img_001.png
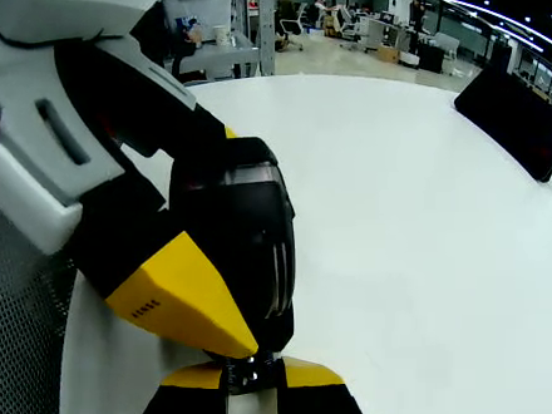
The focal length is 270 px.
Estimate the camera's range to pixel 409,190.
219 mm

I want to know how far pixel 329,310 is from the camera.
140 mm

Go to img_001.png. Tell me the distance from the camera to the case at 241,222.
88 mm

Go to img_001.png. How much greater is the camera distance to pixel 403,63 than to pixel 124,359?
3120 mm

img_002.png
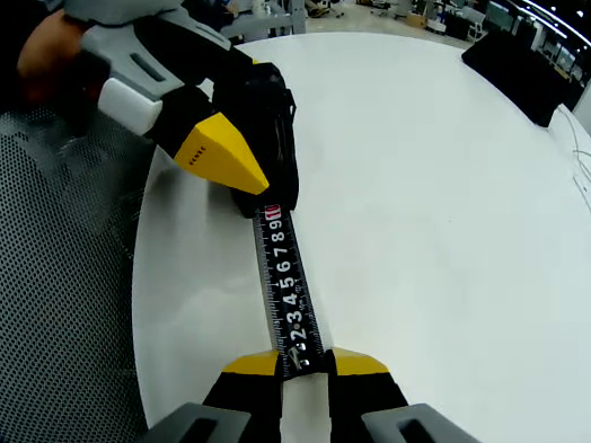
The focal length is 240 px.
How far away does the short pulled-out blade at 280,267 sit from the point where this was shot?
133 mm

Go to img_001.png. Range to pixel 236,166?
97 mm

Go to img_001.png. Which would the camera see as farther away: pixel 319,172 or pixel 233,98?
pixel 233,98

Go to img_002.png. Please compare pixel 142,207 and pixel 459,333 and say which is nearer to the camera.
pixel 459,333

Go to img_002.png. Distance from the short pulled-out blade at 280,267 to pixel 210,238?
62 mm

